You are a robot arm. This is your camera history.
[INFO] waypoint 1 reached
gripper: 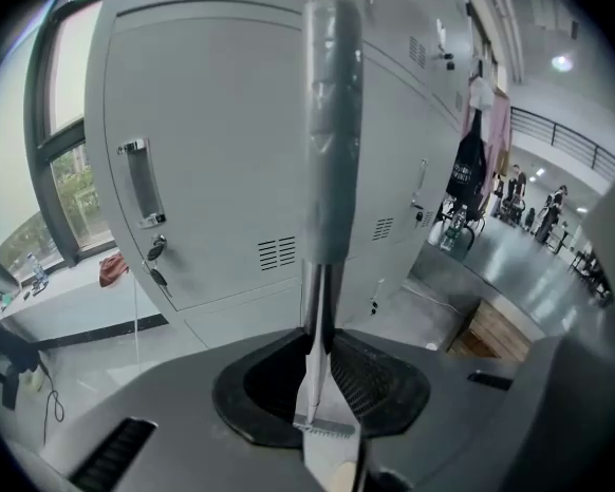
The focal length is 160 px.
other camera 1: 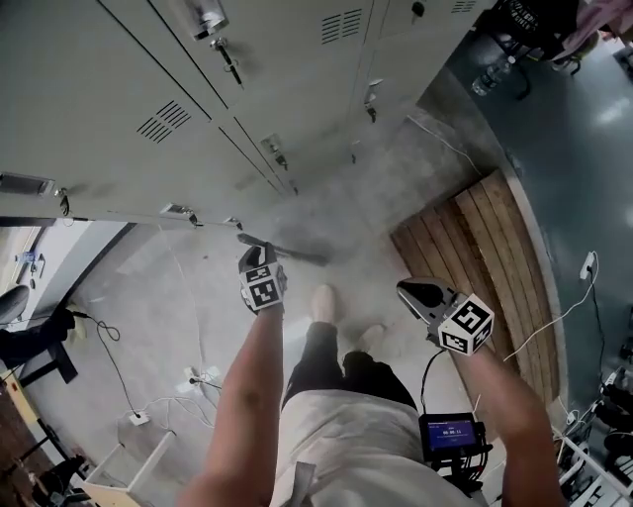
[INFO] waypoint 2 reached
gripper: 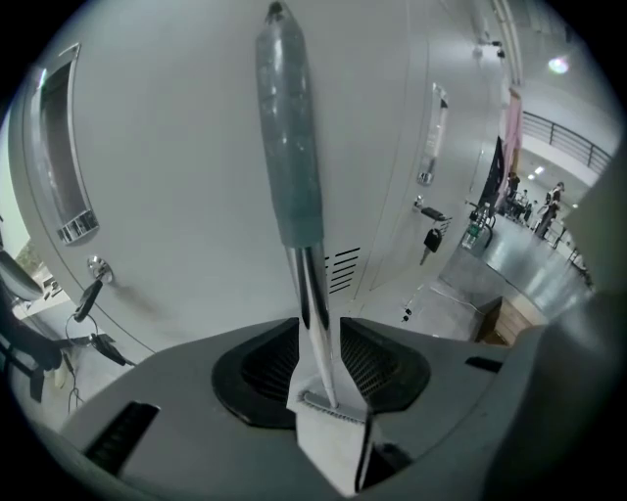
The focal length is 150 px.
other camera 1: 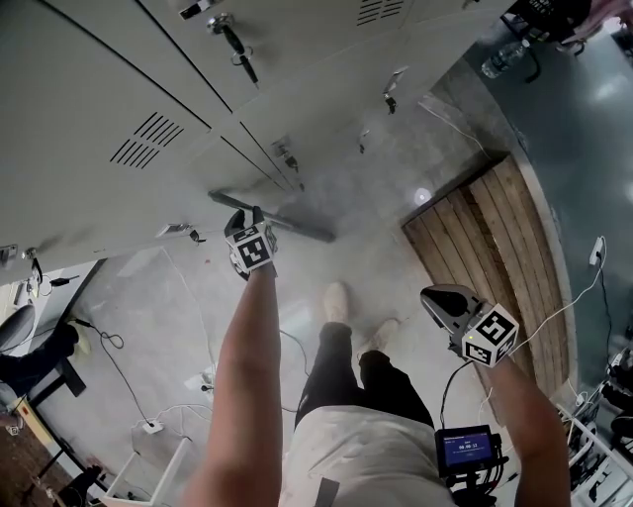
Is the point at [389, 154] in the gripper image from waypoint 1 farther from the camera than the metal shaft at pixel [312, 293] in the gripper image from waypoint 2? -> yep
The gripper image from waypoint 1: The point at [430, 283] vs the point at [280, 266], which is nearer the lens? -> point at [280, 266]
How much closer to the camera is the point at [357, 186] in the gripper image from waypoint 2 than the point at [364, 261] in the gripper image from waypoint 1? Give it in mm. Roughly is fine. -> 335
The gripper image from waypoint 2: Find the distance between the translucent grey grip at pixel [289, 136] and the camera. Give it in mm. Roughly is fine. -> 57
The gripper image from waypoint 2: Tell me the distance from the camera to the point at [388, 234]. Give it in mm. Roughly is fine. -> 147
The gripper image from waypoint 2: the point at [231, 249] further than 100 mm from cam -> nope
